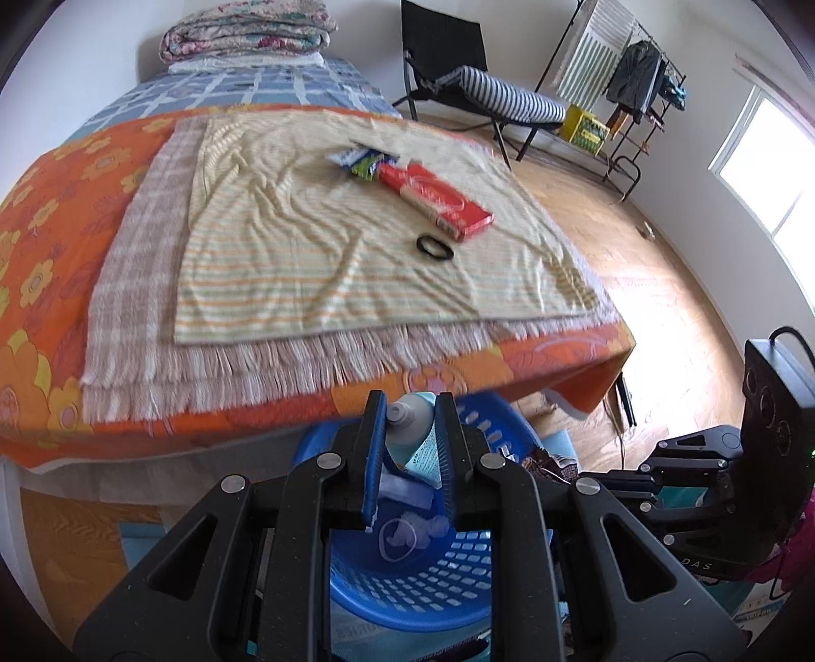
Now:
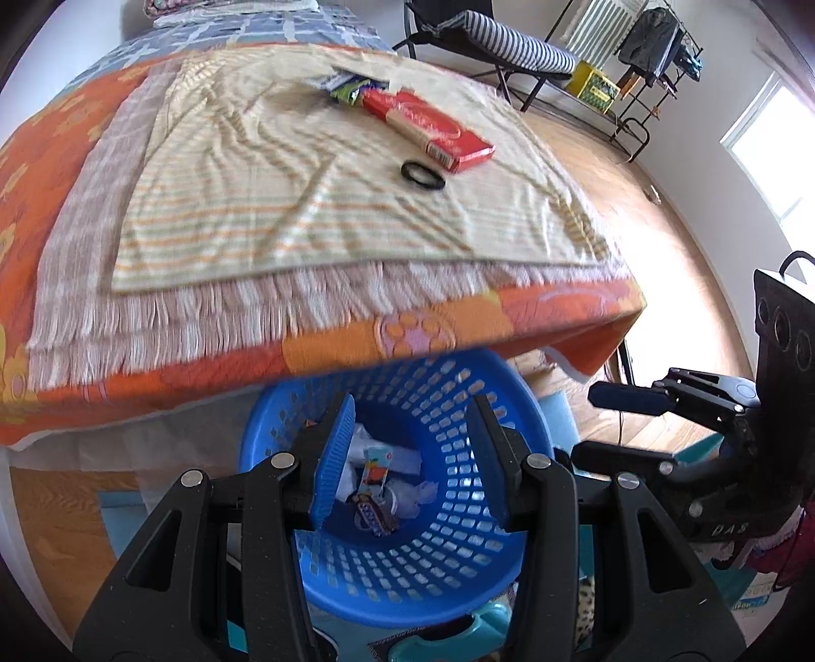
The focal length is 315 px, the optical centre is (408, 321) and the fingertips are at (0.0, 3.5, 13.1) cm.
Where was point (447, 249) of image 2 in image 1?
[458, 312]
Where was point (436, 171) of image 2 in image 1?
[445, 243]
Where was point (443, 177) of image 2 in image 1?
[452, 248]
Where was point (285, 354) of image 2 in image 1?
[335, 400]
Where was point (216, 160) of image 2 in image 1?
[258, 231]
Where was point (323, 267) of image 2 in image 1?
[359, 330]
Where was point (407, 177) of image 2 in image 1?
[422, 250]
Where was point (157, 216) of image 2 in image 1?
[211, 279]
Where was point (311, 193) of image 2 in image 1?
[345, 266]
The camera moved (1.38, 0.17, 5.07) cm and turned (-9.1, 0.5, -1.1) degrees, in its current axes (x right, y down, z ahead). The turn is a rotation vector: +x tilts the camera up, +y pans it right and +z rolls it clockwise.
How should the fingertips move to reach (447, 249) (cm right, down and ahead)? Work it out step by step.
In image 1: (458, 312)
Lens distortion: too large to triangulate
Depth ≈ 22.9 cm
Right of the camera ≈ 2.9 cm
Down from the camera ≈ -5.4 cm
Offset = (right, down, depth) − fingertips = (2.9, -5.4, 22.9) − (0.0, 3.5, 13.1) = (2.9, -8.9, 9.8) cm
If I closed now, would that point be between the fingertips? no
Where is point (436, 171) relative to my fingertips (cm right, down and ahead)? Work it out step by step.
In image 1: (445, 243)
Lens distortion: too large to triangulate
Depth ≈ 25.7 cm
Right of the camera ≈ 2.5 cm
Down from the camera ≈ -13.3 cm
Offset = (right, down, depth) − fingertips = (2.5, -13.3, 25.7) − (0.0, 3.5, 13.1) = (2.5, -16.8, 12.6) cm
If I closed now, would that point be between the fingertips? no
